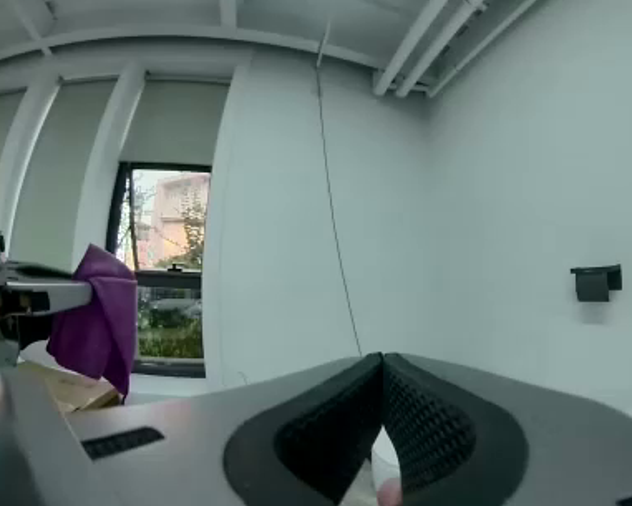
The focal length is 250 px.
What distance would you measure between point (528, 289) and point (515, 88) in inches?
45.51

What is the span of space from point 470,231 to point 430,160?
0.764m

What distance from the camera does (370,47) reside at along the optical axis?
1587 mm

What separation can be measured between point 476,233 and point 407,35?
137.0 cm

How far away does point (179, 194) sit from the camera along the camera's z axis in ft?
5.967

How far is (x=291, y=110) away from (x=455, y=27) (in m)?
1.241

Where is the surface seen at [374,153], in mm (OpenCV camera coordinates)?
(411, -740, 1736)

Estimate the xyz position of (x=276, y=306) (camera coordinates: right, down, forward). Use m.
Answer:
(-0.242, 0.317, 1.539)

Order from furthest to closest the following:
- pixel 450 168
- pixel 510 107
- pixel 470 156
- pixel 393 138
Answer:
pixel 393 138 → pixel 450 168 → pixel 470 156 → pixel 510 107

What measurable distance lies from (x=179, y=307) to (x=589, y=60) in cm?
306.5

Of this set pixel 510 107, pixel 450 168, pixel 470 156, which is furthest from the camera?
pixel 450 168

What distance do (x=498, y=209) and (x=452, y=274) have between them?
585mm

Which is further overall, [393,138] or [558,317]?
[393,138]

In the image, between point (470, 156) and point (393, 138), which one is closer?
point (470, 156)

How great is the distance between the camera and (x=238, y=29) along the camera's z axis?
55.56 inches

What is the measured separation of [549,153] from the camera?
0.807m

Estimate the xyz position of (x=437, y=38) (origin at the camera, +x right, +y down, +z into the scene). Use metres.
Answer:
(0.704, -1.382, 1.147)

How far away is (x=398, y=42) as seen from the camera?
155.5 centimetres

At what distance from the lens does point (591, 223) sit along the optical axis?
2.102 ft

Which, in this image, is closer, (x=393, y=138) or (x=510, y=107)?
(x=510, y=107)

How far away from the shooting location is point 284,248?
5.173ft

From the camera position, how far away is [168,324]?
203.4cm

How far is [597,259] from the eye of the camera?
0.617 metres
